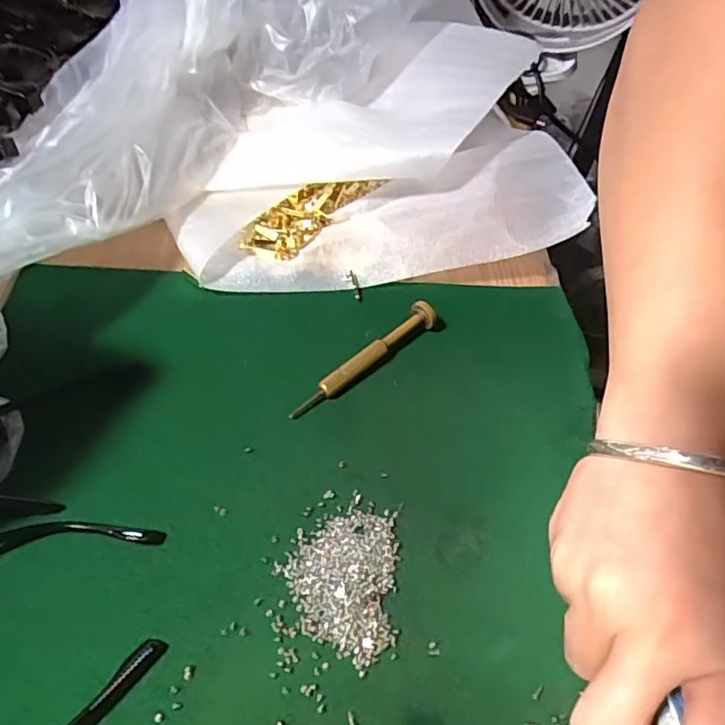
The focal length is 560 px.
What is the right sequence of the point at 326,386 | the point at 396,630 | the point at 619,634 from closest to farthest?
1. the point at 619,634
2. the point at 396,630
3. the point at 326,386

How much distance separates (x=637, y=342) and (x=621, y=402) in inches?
0.86

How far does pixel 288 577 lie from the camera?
0.222 metres

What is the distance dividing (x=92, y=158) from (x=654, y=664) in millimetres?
327

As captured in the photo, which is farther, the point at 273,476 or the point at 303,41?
the point at 303,41

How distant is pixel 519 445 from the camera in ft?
0.878

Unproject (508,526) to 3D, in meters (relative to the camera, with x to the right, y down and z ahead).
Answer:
(0.063, 0.071, 0.242)

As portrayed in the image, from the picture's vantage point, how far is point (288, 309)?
0.310m

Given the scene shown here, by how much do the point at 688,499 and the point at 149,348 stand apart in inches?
9.62

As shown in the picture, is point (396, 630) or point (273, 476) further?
point (273, 476)

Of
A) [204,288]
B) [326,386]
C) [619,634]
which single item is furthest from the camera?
[204,288]

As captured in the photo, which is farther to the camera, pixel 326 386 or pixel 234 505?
pixel 326 386

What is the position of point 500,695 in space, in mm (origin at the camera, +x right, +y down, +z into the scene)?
(50, 121, 202)

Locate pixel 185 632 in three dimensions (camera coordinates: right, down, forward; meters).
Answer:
(-0.066, 0.101, 0.210)

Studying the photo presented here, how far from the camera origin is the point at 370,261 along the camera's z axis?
32.6 cm

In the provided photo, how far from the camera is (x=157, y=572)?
22.2cm

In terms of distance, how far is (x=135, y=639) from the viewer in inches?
8.19

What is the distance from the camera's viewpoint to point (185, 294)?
0.310 m

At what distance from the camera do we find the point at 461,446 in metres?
0.266

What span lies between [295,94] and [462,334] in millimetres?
200

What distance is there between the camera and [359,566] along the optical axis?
8.80 inches

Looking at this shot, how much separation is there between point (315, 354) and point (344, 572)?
116 millimetres

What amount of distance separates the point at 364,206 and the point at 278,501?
0.194 m
